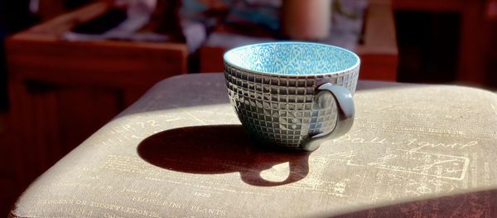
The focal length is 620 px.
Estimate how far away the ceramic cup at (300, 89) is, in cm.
47.3
